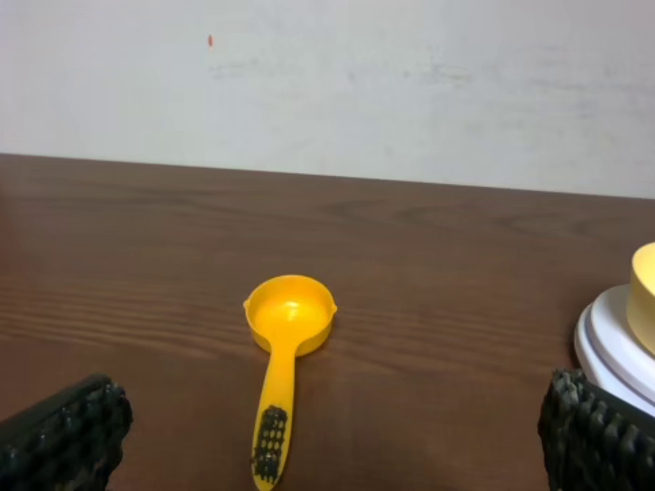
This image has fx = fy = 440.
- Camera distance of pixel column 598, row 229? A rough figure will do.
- Pixel column 598, row 229 sits about 49 cm away.
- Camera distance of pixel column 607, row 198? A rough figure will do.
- Pixel column 607, row 198 sits about 56 cm away.
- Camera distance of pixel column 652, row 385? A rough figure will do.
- Pixel column 652, row 385 sits about 26 cm away.
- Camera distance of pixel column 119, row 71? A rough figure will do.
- Pixel column 119, row 71 sits about 58 cm away.
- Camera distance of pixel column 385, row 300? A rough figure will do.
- Pixel column 385, row 300 sits about 38 cm away.
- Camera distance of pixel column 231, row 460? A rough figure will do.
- Pixel column 231, row 460 sits about 25 cm away.
